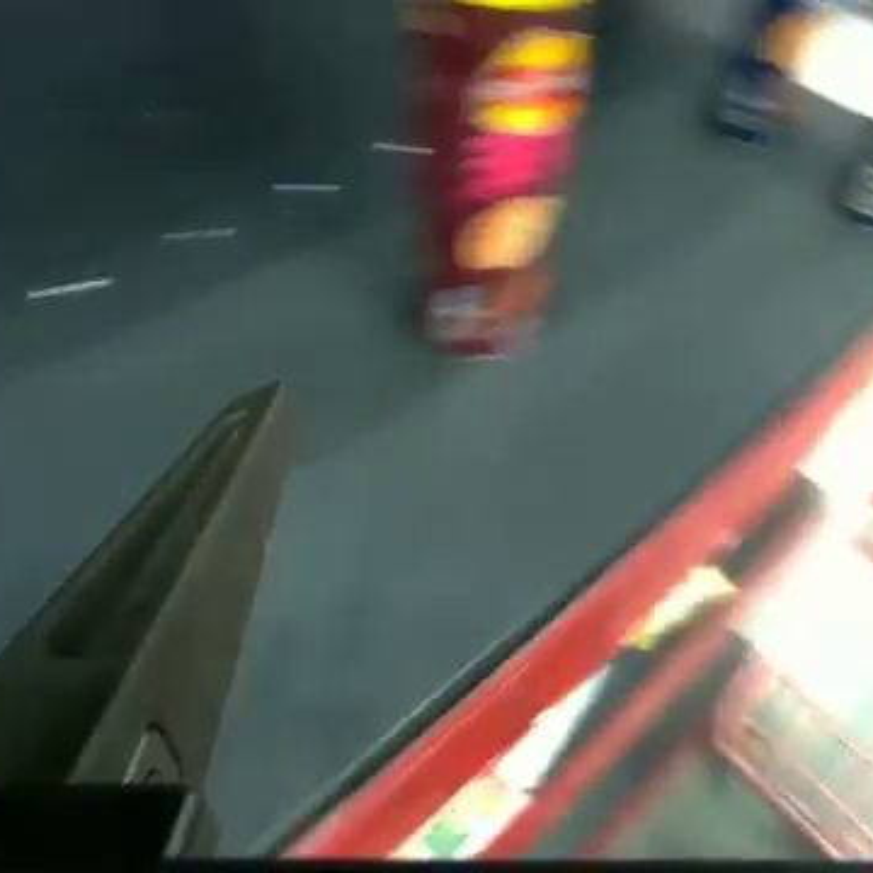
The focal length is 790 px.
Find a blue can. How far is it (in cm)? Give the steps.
Location: (760, 73)
Opposite edges: (736, 55), (790, 75)
Apparent size = √((790 − 736)² + (75 − 55)²) = 58 px
Physical size ≈ 4.3 cm
Depth = focal length × physical size ÷ apparent size = 790 × 4.3 ÷ 58 = 58.6 cm
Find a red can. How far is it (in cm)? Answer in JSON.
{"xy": [503, 47], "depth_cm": 31.9}
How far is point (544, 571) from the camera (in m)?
0.367
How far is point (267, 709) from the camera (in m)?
0.317
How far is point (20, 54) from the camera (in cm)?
34.9
